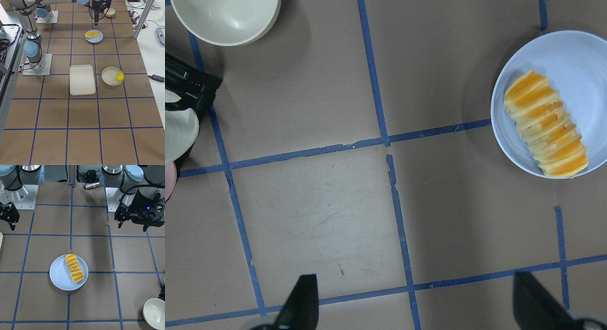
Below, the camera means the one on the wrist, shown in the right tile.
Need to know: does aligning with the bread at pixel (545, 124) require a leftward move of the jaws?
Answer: No
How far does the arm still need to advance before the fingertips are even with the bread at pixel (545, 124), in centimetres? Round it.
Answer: About 27 centimetres
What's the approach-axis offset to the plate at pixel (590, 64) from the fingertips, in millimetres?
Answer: About 308 millimetres
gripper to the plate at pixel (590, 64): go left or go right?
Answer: Right
